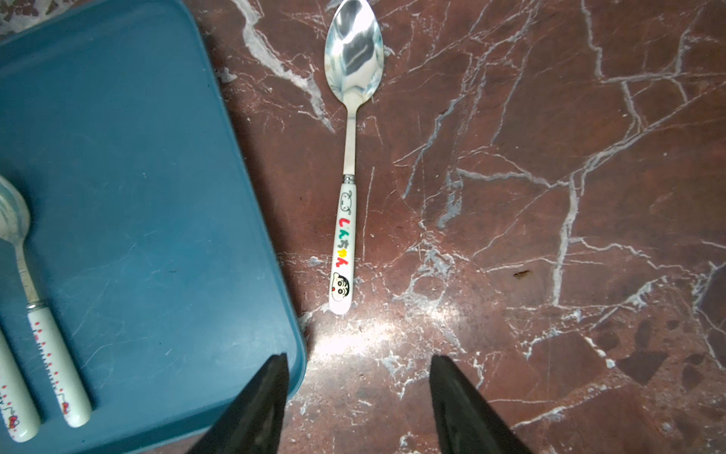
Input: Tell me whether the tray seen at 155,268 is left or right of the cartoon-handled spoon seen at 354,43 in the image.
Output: left
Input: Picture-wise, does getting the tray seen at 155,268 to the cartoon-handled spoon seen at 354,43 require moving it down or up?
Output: up
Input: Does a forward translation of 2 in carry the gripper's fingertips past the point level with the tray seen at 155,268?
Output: no
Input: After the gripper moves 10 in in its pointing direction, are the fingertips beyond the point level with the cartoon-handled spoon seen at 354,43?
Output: yes
